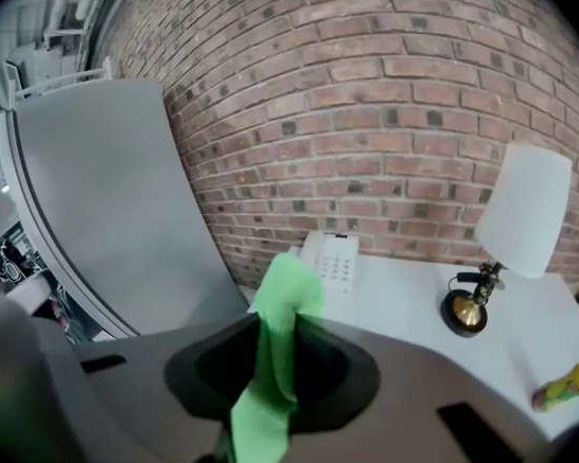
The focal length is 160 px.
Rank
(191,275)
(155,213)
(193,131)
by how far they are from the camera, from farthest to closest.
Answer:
(191,275)
(193,131)
(155,213)

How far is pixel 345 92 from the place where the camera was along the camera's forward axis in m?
0.300

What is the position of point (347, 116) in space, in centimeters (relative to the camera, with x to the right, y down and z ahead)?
(14.2, -27.8, 32.9)

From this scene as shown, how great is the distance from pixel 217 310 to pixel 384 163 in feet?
3.053

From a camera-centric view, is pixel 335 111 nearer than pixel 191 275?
Yes

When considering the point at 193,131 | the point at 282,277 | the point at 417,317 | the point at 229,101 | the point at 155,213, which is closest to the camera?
the point at 282,277

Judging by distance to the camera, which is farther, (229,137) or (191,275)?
(191,275)

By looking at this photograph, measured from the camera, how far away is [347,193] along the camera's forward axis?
43.6cm

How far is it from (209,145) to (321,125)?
407 mm

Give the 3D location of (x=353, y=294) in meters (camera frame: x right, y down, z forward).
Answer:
(0.179, 0.173, 0.414)

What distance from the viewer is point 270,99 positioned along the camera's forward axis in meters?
0.361

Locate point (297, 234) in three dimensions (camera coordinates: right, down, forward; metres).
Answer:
(0.029, 0.012, 0.585)

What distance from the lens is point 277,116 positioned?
1.257 ft

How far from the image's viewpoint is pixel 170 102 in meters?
0.451

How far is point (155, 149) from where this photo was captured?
0.411m

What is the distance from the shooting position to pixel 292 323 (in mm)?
88

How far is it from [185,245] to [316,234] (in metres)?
0.511

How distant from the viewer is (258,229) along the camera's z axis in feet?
2.128

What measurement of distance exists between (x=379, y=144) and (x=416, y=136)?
0.308 feet

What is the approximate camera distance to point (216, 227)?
74.9 cm

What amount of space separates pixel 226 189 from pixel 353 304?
0.590 metres

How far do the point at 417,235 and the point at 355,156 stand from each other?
0.298 metres

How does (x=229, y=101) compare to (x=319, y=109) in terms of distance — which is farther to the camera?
(x=229, y=101)
